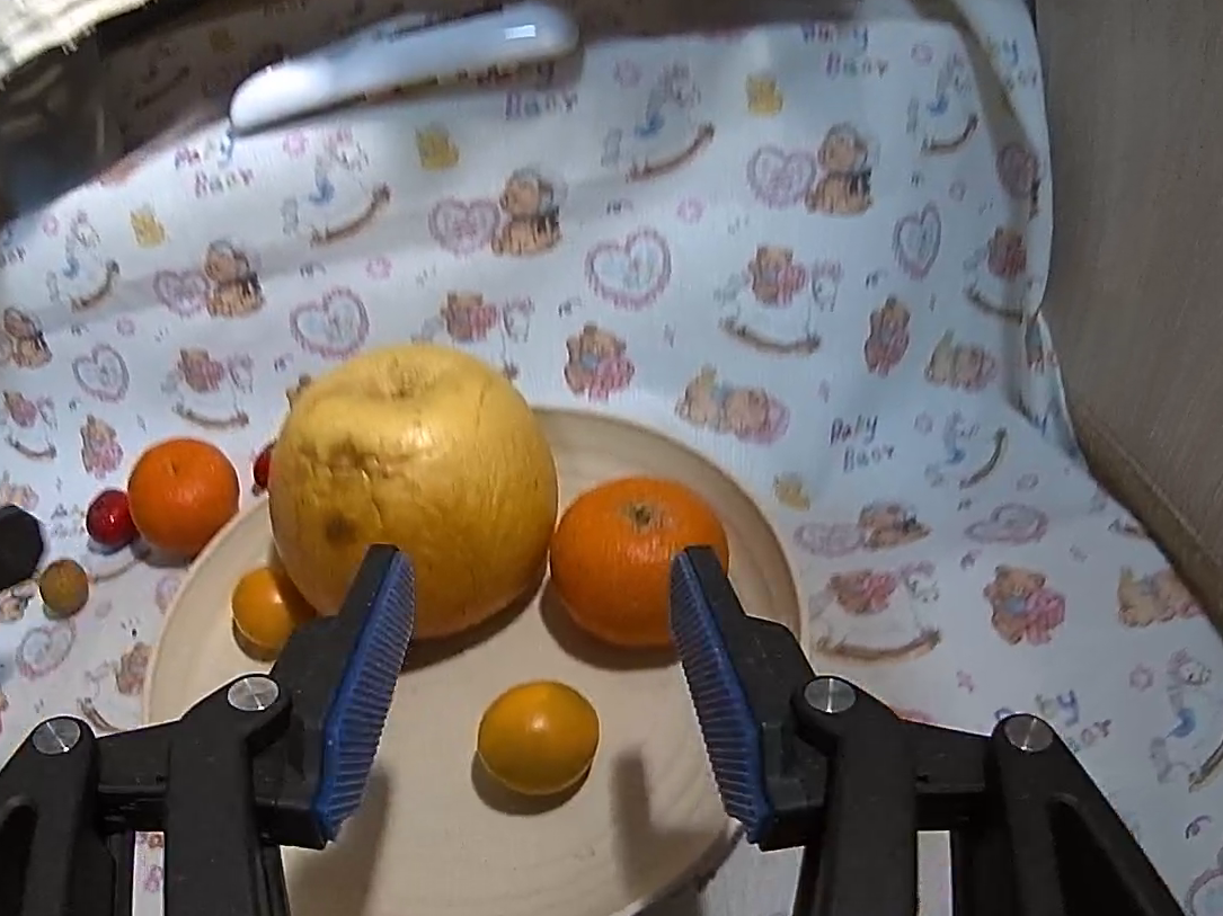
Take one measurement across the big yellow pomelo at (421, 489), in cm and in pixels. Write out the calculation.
True size ≈ 8.1 cm
Edges: (272, 457), (555, 519)
Apparent size = √((555 − 272)² + (519 − 457)²) = 290 px
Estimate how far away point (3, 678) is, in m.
0.204
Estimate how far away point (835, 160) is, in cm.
25.1
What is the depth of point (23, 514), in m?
0.127
